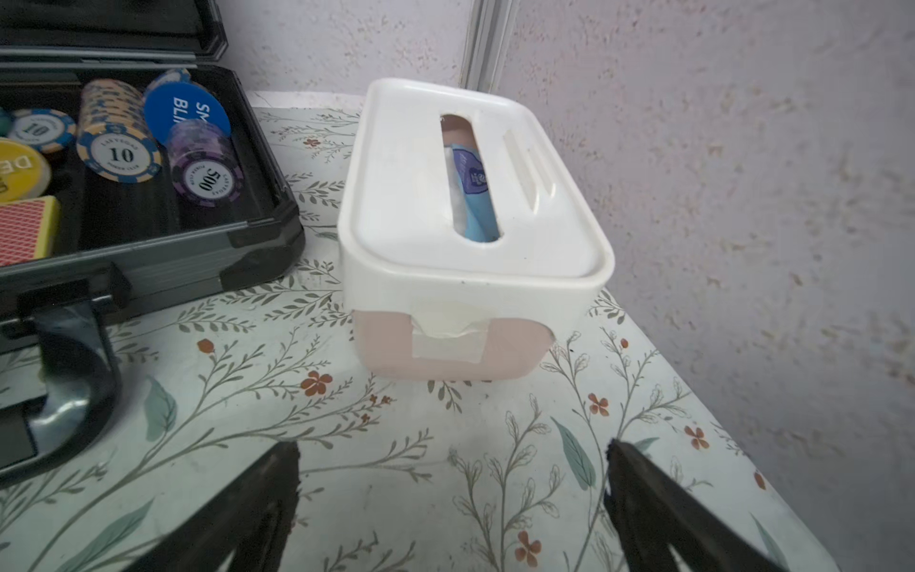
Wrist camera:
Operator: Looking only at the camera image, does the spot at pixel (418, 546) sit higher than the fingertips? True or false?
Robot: False.
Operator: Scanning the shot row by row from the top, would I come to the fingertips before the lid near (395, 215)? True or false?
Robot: False.
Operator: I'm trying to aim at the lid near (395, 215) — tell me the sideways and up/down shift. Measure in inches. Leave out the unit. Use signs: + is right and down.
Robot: -1.0, -1.9
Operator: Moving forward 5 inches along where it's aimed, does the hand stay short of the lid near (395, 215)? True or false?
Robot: False.
